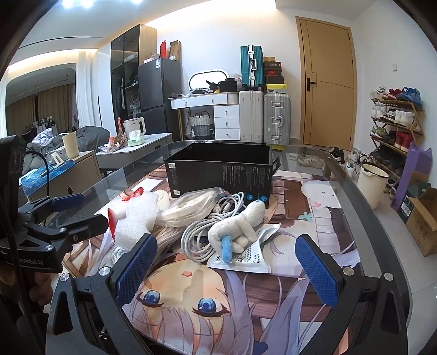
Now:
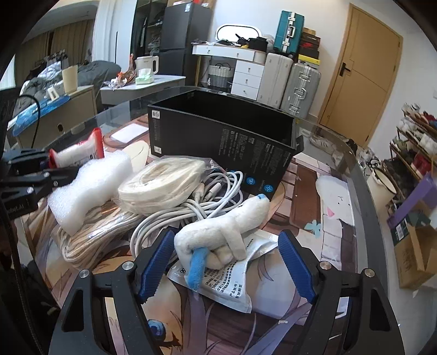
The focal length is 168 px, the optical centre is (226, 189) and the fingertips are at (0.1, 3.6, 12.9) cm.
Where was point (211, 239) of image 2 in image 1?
[232, 228]
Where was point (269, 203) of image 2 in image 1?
[264, 204]
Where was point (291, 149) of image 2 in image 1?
[270, 166]
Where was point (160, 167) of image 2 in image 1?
[186, 198]
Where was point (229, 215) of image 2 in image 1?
[240, 214]
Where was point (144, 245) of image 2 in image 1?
[190, 243]
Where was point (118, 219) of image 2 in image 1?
[165, 235]
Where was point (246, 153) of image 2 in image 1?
[241, 178]
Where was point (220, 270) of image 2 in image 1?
[243, 253]
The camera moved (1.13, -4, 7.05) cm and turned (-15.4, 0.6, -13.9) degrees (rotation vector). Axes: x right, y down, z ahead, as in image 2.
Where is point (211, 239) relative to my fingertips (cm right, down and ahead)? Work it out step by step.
Same point in image 1: (232, 228)
Lens distortion: small
Without the rotation = (232, 228) rotated by (15.4, -0.6, 13.9) degrees = (226, 183)
Parallax in y = 183 - 239 = -56 px
Pixels from centre = 183 - 189 = -6 px
Depth = (focal length · move down - pixels from centre · move ahead) / parallax = (168 · (-4) - (-6) · 7.05) / (-56) = (-672 - (-42.3)) / (-56) = -629.7 / (-56) = 11.2 cm
Right of the camera = (x - centre x) · depth / focal length = (211 - 226) · 11.2 / 168 = -1.0 cm
Down from the camera = (y - centre y) · depth / focal length = (239 - 189) · 11.2 / 168 = 3.3 cm
From the fingertips = (right, down, depth) - fingertips = (-1.0, 3.3, 11.2) - (0.1, 3.6, 12.9) = (-1.1, -0.3, -1.7) cm
Would the fingertips close on that exact spot? yes
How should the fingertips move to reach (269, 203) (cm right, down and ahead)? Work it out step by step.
Same point in image 1: (264, 204)
Lens distortion: small
Without the rotation = (264, 204) rotated by (15.4, -0.6, 13.9) degrees = (263, 168)
Parallax in y = 168 - 203 = -35 px
Pixels from centre = 168 - 189 = -21 px
Depth = (focal length · move down - pixels from centre · move ahead) / parallax = (168 · (-4) - (-21) · 7.05) / (-35) = (-672 - (-148.05)) / (-35) = -523.95 / (-35) = 15.0 cm
Right of the camera = (x - centre x) · depth / focal length = (269 - 226) · 15.0 / 168 = 3.8 cm
Down from the camera = (y - centre y) · depth / focal length = (203 - 189) · 15.0 / 168 = 1.2 cm
From the fingertips = (right, down, depth) - fingertips = (3.8, 1.2, 15.0) - (0.1, 3.6, 12.9) = (3.7, -2.4, 2.1) cm
Would the fingertips close on that exact spot? no
